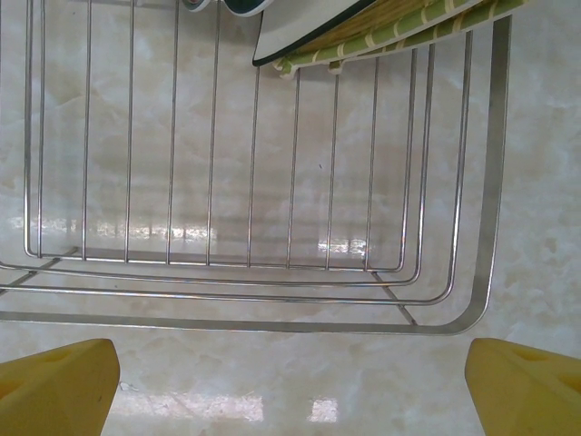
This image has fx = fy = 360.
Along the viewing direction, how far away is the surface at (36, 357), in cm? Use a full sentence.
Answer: Relative to the camera, the surface at (36, 357) sits at a depth of 7.9 cm.
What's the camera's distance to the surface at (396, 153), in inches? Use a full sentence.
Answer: The surface at (396, 153) is at a depth of 11.7 in.
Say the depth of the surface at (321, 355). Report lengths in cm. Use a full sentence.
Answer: Looking through the camera, the surface at (321, 355) is about 30.1 cm away.
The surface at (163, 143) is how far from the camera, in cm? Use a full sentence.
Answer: Relative to the camera, the surface at (163, 143) sits at a depth of 28.3 cm.
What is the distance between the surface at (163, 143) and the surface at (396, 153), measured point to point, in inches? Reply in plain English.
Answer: Straight-line distance, the surface at (163, 143) to the surface at (396, 153): 7.5 in.
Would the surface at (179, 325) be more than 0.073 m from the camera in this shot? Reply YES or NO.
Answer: YES
